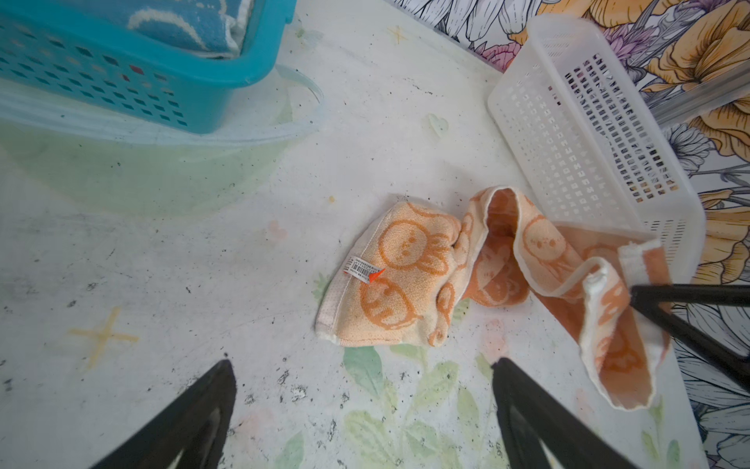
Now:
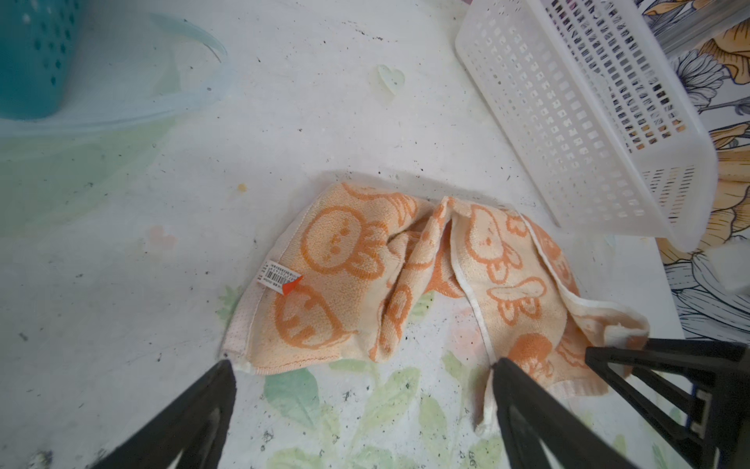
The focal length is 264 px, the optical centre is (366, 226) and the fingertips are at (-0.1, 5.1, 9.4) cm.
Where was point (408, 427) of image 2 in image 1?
[449, 411]
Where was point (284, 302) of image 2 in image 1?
[367, 289]
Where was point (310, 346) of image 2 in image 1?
[385, 325]
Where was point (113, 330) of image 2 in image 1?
[244, 295]
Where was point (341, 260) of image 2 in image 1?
[412, 260]
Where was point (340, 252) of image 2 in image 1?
[410, 255]
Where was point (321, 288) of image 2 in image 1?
[397, 280]
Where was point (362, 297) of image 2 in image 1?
[431, 288]
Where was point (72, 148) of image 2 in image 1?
[222, 157]
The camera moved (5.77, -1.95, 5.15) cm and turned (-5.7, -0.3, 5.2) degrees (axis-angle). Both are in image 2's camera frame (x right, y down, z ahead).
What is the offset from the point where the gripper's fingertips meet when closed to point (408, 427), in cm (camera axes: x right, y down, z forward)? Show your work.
Match in image 1: (449, 411)
Lens distortion: small
Corrected for the turn = (449, 411) rotated by (5.7, 0.3, -5.2) degrees = (460, 367)
Disparity in y = 367 - 427 = -60 px
Pixels from centre = 367 - 226 = 141 px
Depth = (focal length * move down - pixels from centre * move ahead) / disparity = (264 * (-1.95) - 141 * 5.15) / (-60) = (-514.8 - 726.15) / (-60) = -1240.95 / (-60) = 20.7 cm
Right of the camera ~ 3.4 cm
Down from the camera ~ 14.8 cm
Offset = (right, down, depth) - fingertips = (3.4, 14.8, 20.7) - (-0.1, 5.1, 9.4) = (3.5, 9.7, 11.3) cm
Would the fingertips close on that exact spot? no
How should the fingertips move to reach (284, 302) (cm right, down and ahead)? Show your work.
Match in image 1: (367, 289)
Lens distortion: small
Corrected for the turn = (367, 289) rotated by (5.7, 0.3, -5.2) degrees = (373, 261)
Disparity in x = 373 - 284 = 89 px
Pixels from centre = 373 - 366 = 7 px
Depth = (focal length * move right - pixels from centre * move ahead) / disparity = (264 * 5.77 - 7 * 5.15) / 89 = (1523.28 - 36.05) / 89 = 1487.23 / 89 = 16.7 cm
Right of the camera ~ -5.1 cm
Down from the camera ~ 4.5 cm
Offset = (right, down, depth) - fingertips = (-5.1, 4.5, 16.7) - (-0.1, 5.1, 9.4) = (-5.0, -0.6, 7.3) cm
Would the fingertips close on that exact spot? no
